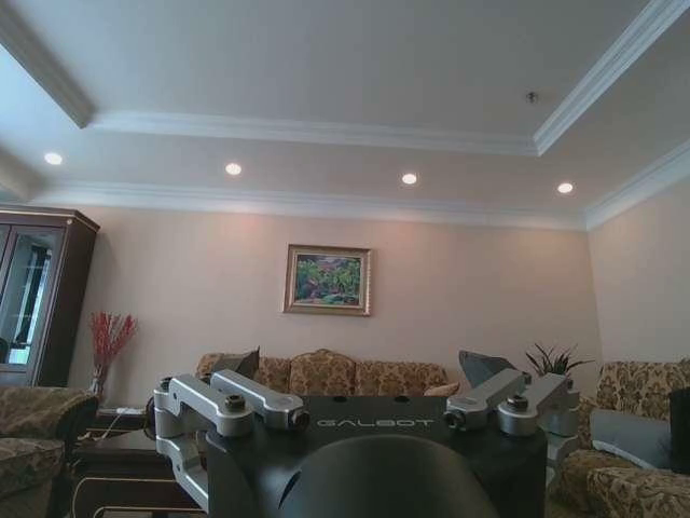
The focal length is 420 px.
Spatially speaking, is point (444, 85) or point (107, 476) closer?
point (107, 476)

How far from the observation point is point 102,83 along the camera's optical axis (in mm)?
2796

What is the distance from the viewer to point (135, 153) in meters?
3.48

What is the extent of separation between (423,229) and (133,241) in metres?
2.75

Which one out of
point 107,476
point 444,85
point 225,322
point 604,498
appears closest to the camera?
point 107,476

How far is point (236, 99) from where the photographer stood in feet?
9.63

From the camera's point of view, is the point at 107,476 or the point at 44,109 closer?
the point at 107,476

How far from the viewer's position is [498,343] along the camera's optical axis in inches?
151.05

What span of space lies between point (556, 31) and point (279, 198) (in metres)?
2.61

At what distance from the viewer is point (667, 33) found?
2.12m

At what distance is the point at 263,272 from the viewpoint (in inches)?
153.96

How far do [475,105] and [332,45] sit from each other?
1.10 meters

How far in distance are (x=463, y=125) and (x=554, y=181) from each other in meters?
1.15

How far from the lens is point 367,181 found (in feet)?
12.57

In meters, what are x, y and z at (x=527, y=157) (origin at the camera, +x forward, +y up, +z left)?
(3.324, 0.834, -1.485)

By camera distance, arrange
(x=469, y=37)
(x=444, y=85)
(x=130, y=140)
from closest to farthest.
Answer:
(x=469, y=37) < (x=444, y=85) < (x=130, y=140)

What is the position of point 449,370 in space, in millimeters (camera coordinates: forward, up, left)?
(3745, -963, -968)

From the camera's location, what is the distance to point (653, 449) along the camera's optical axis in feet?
6.14

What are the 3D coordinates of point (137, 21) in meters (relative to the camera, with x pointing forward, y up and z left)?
(2.294, 1.326, 1.113)

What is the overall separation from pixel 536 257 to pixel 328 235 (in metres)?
2.04

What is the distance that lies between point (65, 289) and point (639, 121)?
14.842 ft

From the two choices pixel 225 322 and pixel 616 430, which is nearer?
pixel 616 430

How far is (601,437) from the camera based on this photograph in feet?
7.06
